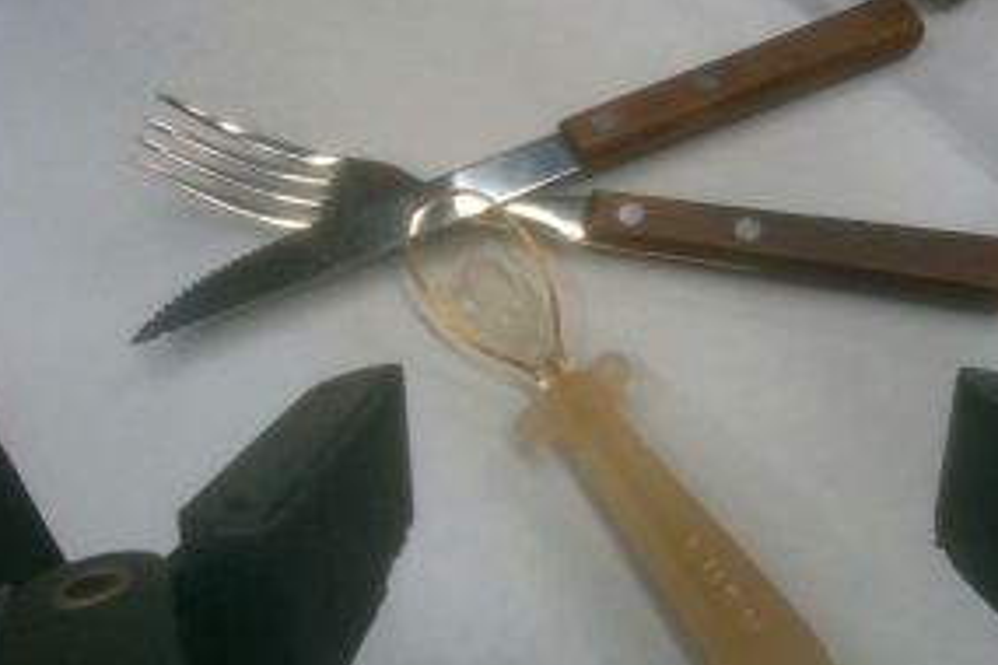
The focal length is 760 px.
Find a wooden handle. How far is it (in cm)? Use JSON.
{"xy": [866, 33], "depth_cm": 19.2}
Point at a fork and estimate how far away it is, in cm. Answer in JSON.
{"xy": [246, 173], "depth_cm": 19.3}
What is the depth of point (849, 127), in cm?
19.3
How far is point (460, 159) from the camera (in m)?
0.19
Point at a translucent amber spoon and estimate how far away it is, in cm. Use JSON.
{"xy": [477, 264], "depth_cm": 17.9}
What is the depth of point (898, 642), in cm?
14.7
